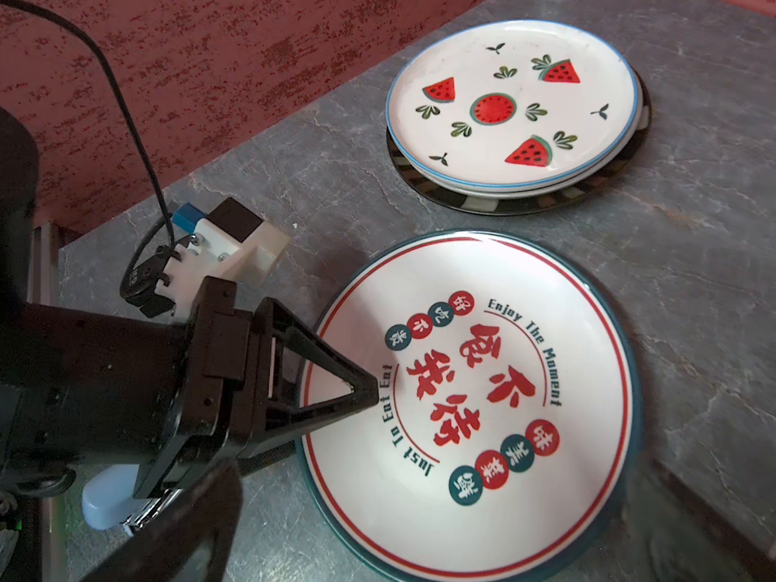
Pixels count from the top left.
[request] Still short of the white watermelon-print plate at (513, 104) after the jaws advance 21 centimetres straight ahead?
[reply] Yes
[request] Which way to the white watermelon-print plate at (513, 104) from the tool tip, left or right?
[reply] Right
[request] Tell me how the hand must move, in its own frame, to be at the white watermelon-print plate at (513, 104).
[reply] Right by 8.0 centimetres, up by 4.6 centimetres, forward by 30.3 centimetres
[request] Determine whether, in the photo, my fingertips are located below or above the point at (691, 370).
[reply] Below
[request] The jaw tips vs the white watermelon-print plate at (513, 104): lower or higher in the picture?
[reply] Lower
